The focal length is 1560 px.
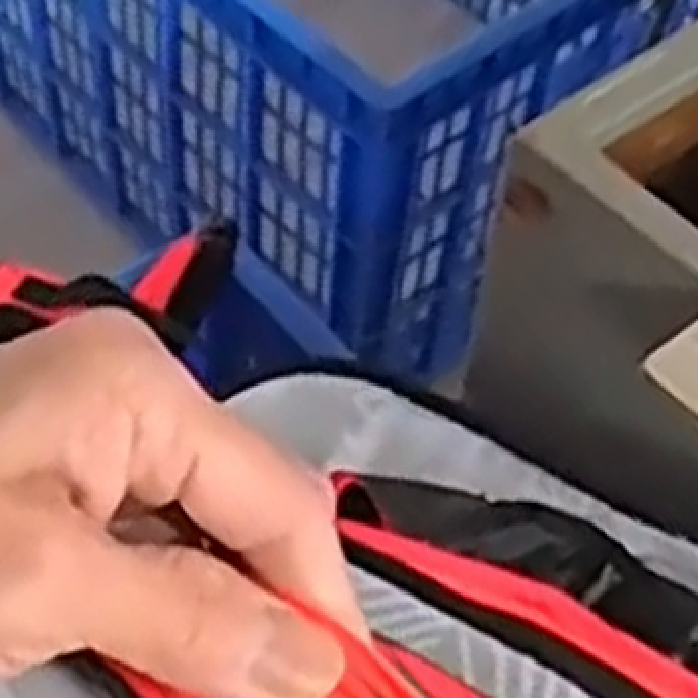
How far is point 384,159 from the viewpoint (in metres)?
1.30

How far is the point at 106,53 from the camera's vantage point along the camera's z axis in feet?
5.18

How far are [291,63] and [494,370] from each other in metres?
0.52

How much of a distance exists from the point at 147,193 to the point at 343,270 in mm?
341

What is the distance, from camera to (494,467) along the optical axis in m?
0.85

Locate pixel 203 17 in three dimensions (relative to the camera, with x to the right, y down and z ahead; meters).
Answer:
(-0.130, -0.298, 1.385)

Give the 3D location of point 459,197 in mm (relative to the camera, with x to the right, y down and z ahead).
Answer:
(103, -141, 1441)

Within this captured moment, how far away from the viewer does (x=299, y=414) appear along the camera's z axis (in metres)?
0.88

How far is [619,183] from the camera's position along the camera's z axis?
2.794ft

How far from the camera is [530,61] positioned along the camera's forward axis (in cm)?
135.3

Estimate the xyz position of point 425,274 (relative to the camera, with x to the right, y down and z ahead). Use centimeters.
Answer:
(7.4, -7.3, 152.1)

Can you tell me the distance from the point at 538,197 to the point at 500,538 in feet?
0.76

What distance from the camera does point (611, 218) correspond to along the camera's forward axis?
0.84m

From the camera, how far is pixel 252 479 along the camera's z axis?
10.31 inches

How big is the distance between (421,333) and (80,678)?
4.466 feet

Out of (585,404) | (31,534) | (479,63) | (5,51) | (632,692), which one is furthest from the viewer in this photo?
(5,51)

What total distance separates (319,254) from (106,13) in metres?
0.33

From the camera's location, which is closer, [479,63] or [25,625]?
[25,625]

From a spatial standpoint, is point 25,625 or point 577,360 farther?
point 577,360

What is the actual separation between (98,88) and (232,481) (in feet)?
4.68

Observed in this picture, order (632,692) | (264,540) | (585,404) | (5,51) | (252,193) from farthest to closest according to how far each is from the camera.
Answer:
(5,51), (252,193), (585,404), (632,692), (264,540)

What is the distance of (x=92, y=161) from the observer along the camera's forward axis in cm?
173.9

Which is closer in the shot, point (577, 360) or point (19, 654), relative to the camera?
point (19, 654)
